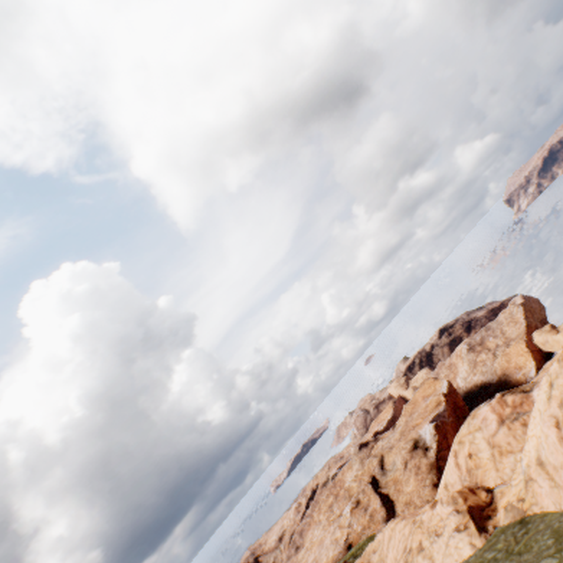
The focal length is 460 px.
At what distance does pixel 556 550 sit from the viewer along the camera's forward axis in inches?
707

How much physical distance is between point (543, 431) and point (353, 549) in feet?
112

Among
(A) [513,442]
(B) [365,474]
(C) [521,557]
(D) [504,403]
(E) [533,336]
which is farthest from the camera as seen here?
(E) [533,336]

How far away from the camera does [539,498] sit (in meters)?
23.3

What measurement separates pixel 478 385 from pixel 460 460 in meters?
42.7

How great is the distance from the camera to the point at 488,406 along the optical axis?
3625cm

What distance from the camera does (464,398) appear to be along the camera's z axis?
76.1 m

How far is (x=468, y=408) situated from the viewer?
7087 cm

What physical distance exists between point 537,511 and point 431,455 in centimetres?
2653

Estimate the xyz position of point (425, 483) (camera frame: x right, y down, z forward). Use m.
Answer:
(15.45, 21.42, 46.64)

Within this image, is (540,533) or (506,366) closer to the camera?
(540,533)

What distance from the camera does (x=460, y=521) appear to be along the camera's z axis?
27.1 m

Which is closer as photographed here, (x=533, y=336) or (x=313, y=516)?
(x=533, y=336)

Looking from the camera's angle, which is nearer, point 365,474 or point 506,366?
point 365,474

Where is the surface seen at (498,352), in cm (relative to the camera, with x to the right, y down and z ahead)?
(3660, 1195, 7278)

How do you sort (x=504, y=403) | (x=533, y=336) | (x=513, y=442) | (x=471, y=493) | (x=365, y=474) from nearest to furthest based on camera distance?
1. (x=471, y=493)
2. (x=513, y=442)
3. (x=504, y=403)
4. (x=365, y=474)
5. (x=533, y=336)

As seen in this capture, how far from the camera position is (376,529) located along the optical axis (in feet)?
157

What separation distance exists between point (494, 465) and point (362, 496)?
27864mm

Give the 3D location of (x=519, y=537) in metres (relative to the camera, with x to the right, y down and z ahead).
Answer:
(12.16, 13.09, 21.82)

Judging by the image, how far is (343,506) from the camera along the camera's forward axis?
2536 inches

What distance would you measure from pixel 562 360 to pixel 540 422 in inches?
142

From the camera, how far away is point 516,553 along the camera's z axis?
20389 millimetres

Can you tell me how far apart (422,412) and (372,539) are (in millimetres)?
22268
